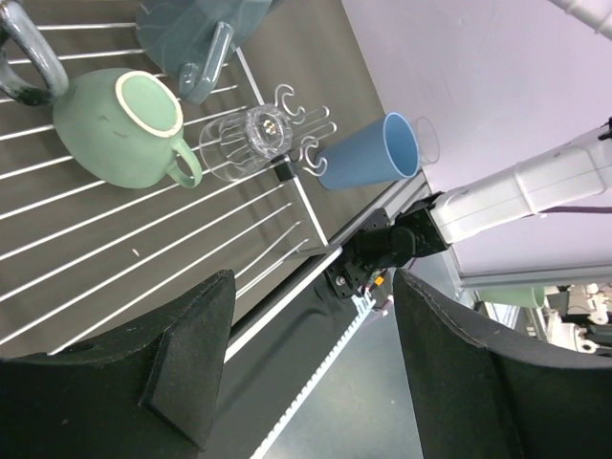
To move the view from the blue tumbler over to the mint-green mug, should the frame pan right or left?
left
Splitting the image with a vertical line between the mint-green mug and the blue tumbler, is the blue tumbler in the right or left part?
right
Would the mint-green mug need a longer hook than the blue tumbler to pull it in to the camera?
no
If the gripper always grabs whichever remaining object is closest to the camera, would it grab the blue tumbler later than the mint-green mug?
yes
